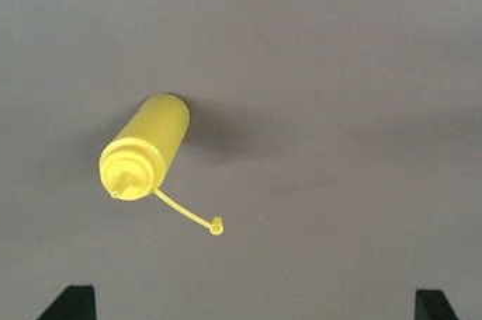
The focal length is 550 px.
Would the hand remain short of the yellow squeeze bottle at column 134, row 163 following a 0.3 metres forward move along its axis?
No

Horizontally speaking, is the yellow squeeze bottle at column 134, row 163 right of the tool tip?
No

